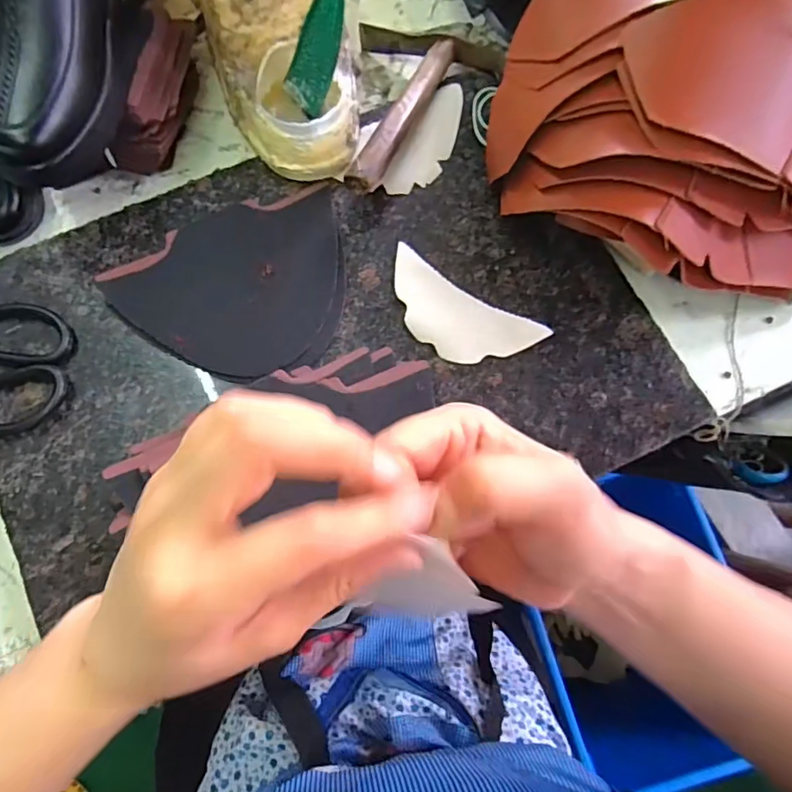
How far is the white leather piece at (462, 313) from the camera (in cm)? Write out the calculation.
Edges: (397, 244), (553, 334)
True span ~ 13.9 cm
Apparent span = sqrt((553 - 397)**2 + (334 - 244)**2) = 180 px
Focal length ~ 520 px
Distance from the camera = focal length * true span / apparent span = 520 * 13.9 / 180 = 40.2 cm
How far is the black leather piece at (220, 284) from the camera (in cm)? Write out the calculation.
Edges: (96, 282), (343, 282)
True span ~ 19.2 cm
Apparent span = 343 - 96 = 247 px
Distance from the camera = focal length * true span / apparent span = 520 * 19.2 / 247 = 40.4 cm
